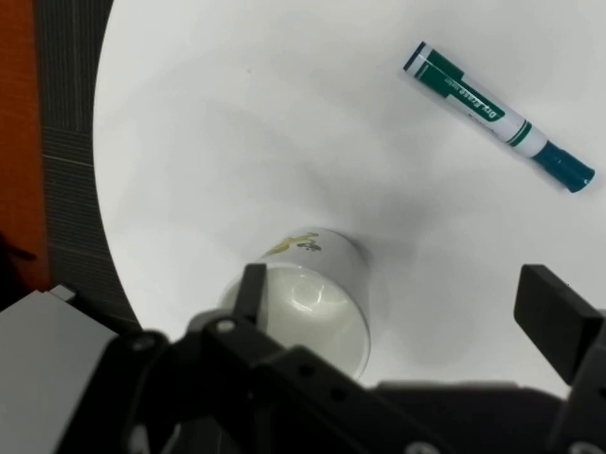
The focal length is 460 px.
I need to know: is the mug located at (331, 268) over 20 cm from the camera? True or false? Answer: True.
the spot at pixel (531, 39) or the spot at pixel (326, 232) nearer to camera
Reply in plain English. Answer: The nearer one is the spot at pixel (531, 39).
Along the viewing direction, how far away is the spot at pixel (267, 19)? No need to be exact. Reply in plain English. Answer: The spot at pixel (267, 19) sits about 30 cm away.
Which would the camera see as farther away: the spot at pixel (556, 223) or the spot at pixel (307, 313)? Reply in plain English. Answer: The spot at pixel (307, 313) is further.
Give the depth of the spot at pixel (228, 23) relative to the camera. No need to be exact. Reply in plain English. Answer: The camera is 30 cm from the spot at pixel (228, 23).
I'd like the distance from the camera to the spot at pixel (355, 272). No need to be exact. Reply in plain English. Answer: It's 30 cm away.
